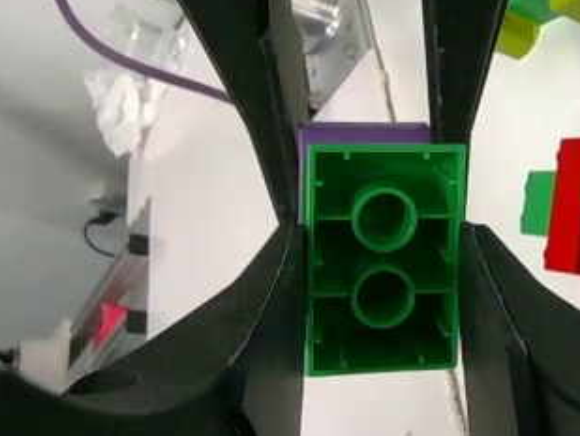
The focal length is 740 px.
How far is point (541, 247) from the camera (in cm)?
39.2
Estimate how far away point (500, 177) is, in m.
0.432
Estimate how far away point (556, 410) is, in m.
0.067
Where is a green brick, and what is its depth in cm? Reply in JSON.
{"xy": [385, 258], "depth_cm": 15.1}
